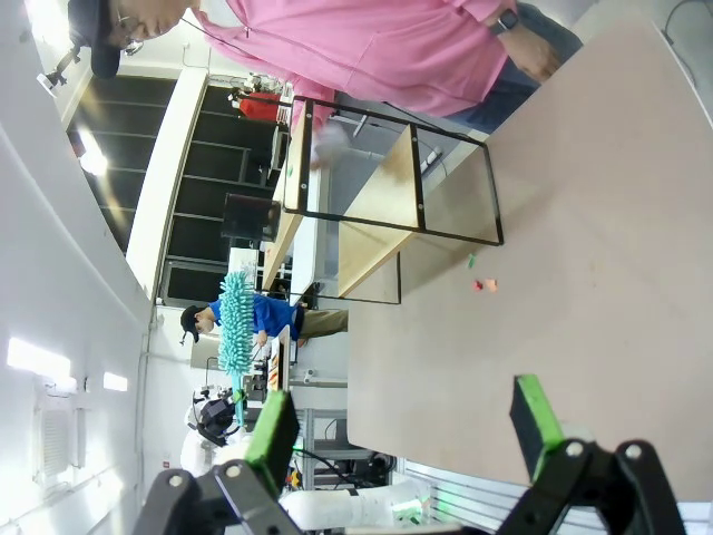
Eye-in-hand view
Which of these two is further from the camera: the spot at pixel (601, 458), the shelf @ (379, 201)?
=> the shelf @ (379, 201)
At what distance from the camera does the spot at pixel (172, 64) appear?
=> 18.3 feet
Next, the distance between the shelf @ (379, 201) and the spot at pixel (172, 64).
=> 21.7 feet
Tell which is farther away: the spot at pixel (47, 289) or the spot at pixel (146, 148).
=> the spot at pixel (146, 148)
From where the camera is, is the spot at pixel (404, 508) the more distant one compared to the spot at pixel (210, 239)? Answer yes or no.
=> no
